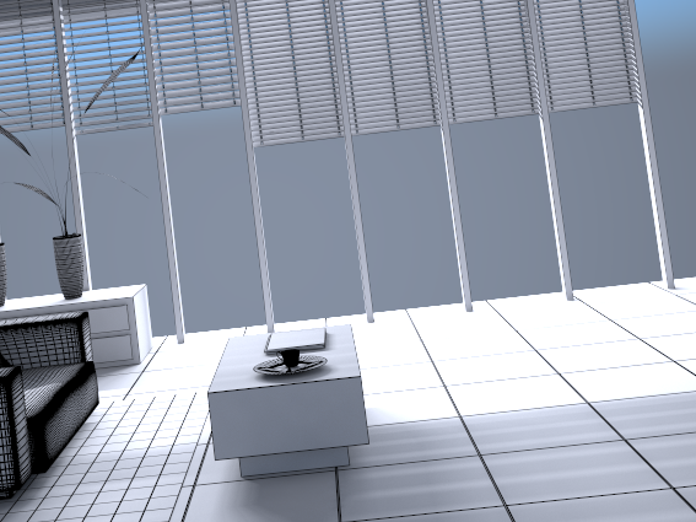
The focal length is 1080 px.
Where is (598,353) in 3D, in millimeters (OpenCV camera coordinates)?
(1392, 491, 6378)

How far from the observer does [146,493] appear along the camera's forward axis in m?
4.74

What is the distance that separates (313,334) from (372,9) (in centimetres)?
323

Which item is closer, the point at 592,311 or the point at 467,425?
the point at 467,425

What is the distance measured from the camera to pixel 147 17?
7706mm

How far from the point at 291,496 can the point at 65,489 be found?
107cm

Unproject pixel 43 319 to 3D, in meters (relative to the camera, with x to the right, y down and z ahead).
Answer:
(-1.70, 0.33, 6.11)

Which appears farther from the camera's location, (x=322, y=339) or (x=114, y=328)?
(x=114, y=328)

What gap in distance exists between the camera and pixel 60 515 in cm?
457

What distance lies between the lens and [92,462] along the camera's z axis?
5261mm

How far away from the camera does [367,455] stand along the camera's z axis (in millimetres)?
4962

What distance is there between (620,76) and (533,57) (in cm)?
67

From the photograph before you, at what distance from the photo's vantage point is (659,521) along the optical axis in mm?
3928

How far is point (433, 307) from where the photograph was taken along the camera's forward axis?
834 cm

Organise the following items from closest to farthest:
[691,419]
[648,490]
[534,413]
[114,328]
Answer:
[648,490], [691,419], [534,413], [114,328]

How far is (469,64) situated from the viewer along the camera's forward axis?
26.1 ft

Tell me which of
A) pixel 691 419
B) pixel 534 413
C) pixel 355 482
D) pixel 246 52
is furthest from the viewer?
pixel 246 52

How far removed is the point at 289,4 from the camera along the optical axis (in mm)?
7851

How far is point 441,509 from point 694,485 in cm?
91

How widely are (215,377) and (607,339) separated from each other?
273cm

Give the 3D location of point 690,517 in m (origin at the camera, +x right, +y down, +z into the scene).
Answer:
(1.13, 0.83, 3.94)

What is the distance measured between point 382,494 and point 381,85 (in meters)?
4.11

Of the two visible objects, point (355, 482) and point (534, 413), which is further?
point (534, 413)
